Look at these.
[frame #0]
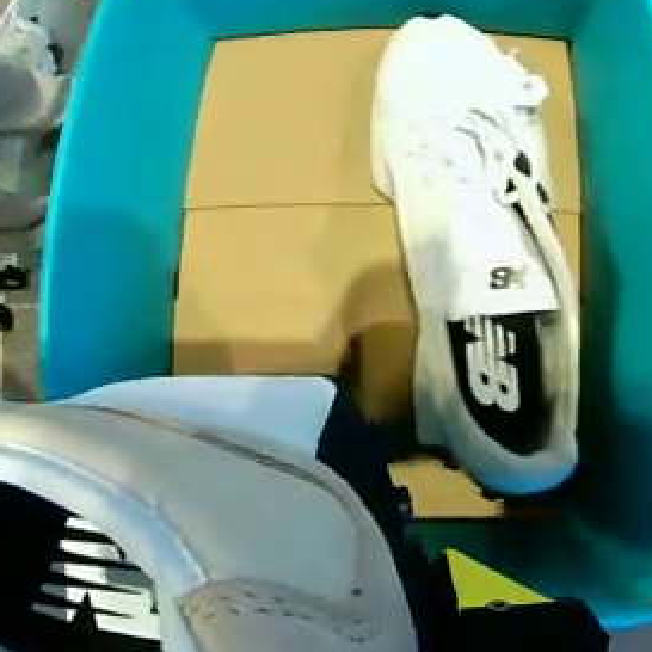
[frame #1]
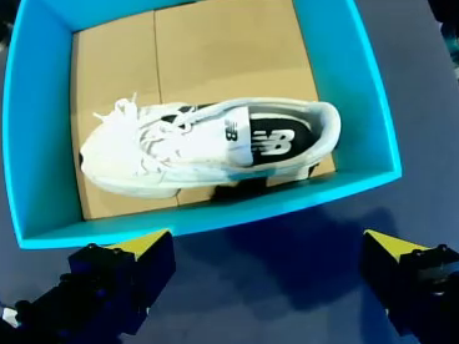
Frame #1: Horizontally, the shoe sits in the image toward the left.
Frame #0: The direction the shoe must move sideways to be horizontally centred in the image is left.
